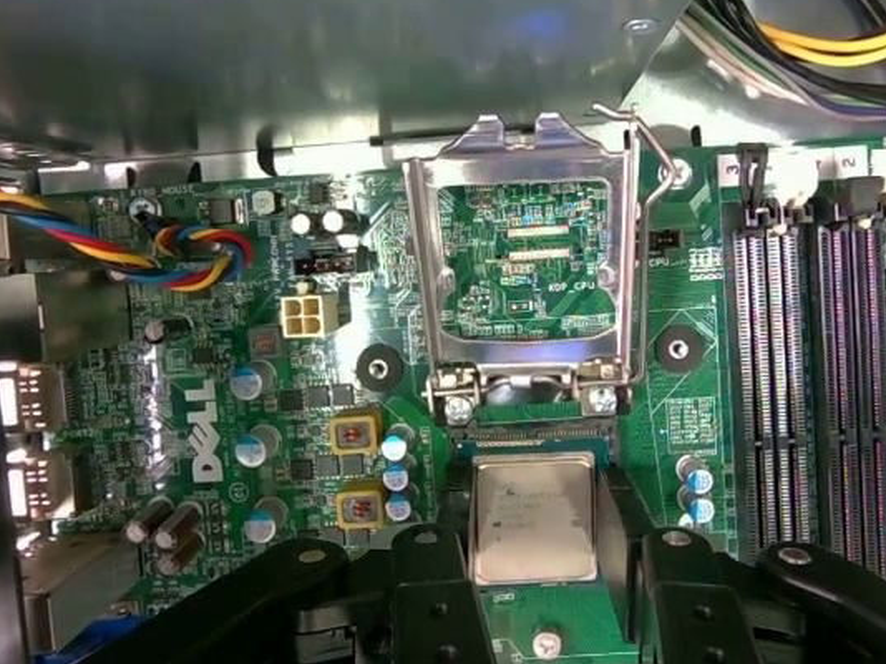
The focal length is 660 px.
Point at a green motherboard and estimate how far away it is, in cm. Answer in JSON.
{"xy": [203, 369], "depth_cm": 16.7}
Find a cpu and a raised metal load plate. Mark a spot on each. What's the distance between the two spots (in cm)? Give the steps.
Cpu: pixel (533, 518), depth ≈ 16.0 cm
Raised metal load plate: pixel (516, 261), depth ≈ 16.5 cm
Difference in the image plane ≈ 6.3 cm
Depth difference = 16.5 − 16.0 = 0.5 cm
Total distance = √(difference in the image plane² + depth difference²) = √(6.3² + 0.5²) = 6.3 cm
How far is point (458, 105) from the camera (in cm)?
13.6
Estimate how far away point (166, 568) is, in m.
0.157
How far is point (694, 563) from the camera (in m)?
0.109
